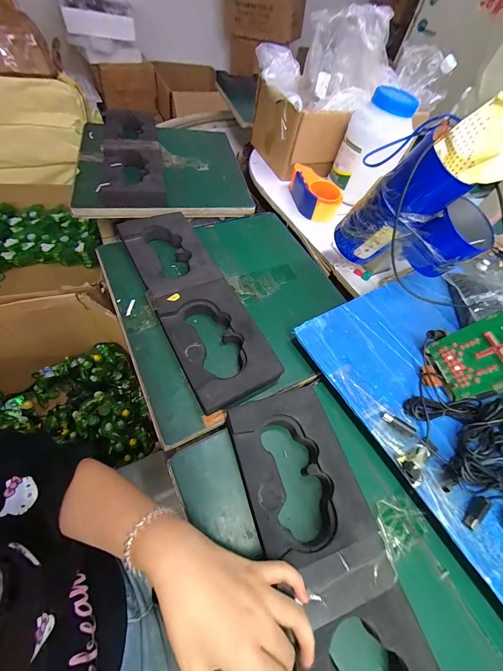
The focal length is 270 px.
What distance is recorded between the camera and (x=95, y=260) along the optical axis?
1075 mm

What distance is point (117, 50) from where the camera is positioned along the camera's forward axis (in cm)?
175.6

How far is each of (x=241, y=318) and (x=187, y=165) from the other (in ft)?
1.706

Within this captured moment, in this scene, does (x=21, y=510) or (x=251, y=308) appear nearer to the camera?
(x=21, y=510)

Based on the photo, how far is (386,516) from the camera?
0.335m

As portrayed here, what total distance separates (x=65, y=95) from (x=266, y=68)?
6.116 ft

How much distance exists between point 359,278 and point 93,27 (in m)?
2.399

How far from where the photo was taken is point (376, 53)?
1.988 ft

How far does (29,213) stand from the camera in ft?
3.689

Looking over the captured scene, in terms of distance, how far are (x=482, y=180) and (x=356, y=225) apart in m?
0.162

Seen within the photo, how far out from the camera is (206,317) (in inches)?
17.51

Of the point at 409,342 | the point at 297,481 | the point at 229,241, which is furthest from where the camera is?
the point at 229,241

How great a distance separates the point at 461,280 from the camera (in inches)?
19.95

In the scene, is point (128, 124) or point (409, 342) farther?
point (128, 124)

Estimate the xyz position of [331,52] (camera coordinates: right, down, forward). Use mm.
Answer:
(180, -640, 600)

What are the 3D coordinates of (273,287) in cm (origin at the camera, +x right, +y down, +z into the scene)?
(4.2, -9.3, 51.5)

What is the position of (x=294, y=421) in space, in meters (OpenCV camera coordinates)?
(0.056, 0.113, 0.350)

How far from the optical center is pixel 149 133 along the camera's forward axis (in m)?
0.759

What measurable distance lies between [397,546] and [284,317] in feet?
1.145

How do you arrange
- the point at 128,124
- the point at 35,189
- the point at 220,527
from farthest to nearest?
1. the point at 35,189
2. the point at 128,124
3. the point at 220,527

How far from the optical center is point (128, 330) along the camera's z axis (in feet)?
1.399

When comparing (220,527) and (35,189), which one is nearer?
(220,527)

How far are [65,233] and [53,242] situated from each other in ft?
0.289
